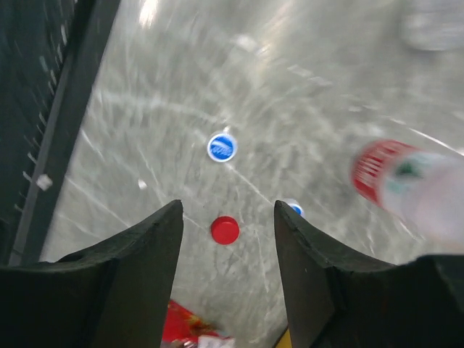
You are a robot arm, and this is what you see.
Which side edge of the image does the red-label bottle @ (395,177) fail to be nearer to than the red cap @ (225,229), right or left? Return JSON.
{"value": "left"}
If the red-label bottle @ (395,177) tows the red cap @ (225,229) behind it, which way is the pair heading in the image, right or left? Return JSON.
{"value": "right"}
